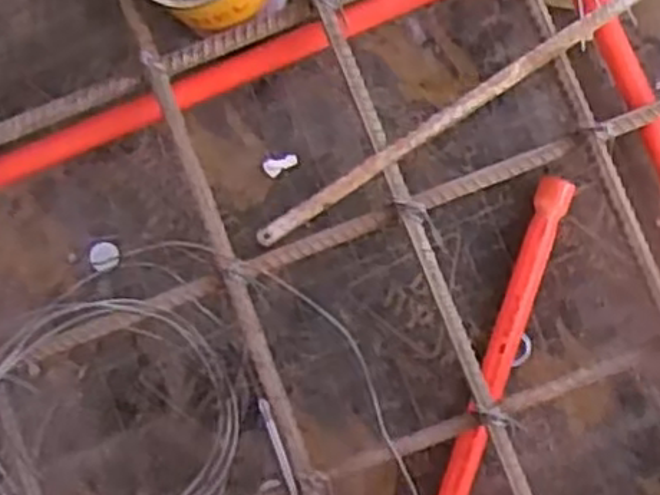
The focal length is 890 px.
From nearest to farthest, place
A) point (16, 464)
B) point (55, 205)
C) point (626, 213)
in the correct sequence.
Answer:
1. point (626, 213)
2. point (16, 464)
3. point (55, 205)

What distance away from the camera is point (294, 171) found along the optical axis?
69.7cm

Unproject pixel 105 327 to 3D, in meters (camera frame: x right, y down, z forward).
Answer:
(-0.156, 0.058, 0.658)

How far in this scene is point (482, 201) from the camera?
665mm

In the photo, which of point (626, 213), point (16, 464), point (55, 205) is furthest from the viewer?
point (55, 205)

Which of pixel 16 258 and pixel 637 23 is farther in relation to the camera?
pixel 16 258

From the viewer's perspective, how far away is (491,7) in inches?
26.82

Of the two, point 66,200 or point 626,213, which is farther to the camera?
point 66,200

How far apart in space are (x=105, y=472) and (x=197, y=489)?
9.7 cm

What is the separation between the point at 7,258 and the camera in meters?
0.74

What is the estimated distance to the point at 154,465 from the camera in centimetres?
70.0

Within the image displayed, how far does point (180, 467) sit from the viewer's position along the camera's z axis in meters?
0.70

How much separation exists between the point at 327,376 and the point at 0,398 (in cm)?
22.2

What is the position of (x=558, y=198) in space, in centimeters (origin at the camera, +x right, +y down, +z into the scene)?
(16.4, -3.5, 62.7)

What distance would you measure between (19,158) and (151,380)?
0.20 meters

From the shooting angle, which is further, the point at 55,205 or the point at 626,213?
the point at 55,205

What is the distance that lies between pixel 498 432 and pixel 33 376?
36.2 cm

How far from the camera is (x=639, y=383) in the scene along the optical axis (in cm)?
62.9

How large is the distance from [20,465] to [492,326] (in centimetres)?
34.2

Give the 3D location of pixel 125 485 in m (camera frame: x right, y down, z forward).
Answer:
(-0.154, 0.182, 0.701)

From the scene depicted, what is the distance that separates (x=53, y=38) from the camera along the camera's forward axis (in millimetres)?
747

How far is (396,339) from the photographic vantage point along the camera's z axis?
2.187 feet

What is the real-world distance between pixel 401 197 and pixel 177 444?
0.26 metres
